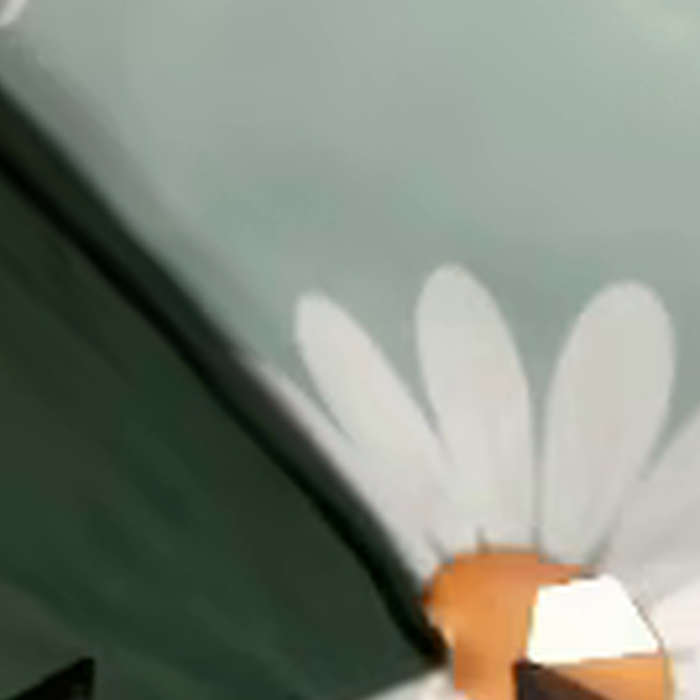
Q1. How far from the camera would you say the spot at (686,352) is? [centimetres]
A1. I'd estimate 14.2 centimetres.

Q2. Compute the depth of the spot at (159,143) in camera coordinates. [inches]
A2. Close to 6.4 inches.

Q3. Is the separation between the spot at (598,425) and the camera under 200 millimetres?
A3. Yes.

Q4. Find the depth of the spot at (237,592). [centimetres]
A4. About 20.2 centimetres.

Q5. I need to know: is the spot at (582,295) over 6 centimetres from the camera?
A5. Yes.

